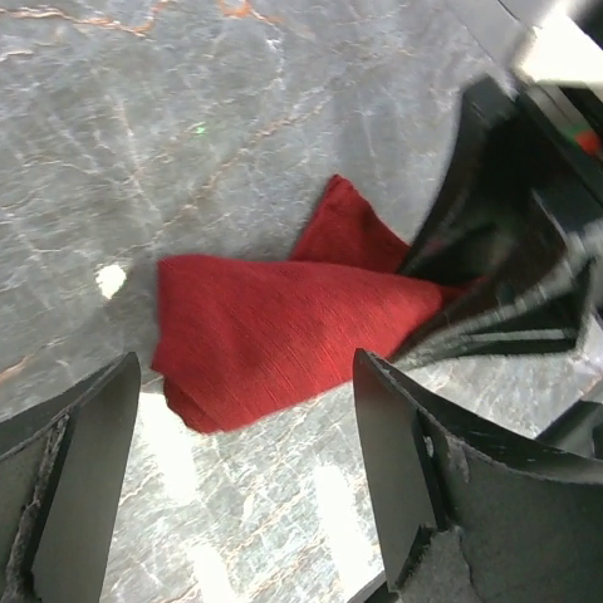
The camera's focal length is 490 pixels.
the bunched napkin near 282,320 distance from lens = 17.5cm
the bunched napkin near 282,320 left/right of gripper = Right
